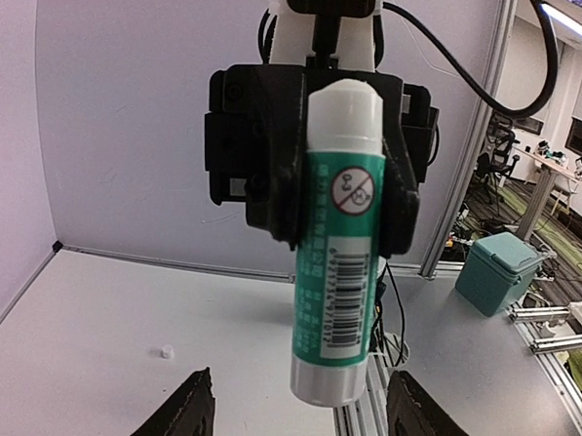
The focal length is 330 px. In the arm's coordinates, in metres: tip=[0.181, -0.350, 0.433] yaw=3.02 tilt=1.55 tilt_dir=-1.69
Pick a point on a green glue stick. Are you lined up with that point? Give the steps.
Green glue stick: pixel (345, 160)
Going straight down, the gripper lands at: (302, 389)
Gap right in the image ≈ -0.001 m
Gap up in the image ≈ 0.006 m
Image right, in the arm's axes = (cos(yaw), sin(yaw)) = (cos(3.02), sin(3.02)) = (-0.993, 0.121)
Image up, in the arm's axes = (-sin(yaw), cos(yaw)) = (-0.121, -0.993)
Move = gap right × image right + gap up × image up = -0.001 × (-0.993, 0.121) + 0.006 × (-0.121, -0.993) = (0.000, -0.006) m
Target = tip + move = (0.181, -0.350) + (0.000, -0.006) = (0.181, -0.356) m
Length of the move = √(0.000² + (-0.006)²) = 0.006 m
Lined up (within 0.02 m)? 0.006 < 0.02, so yes
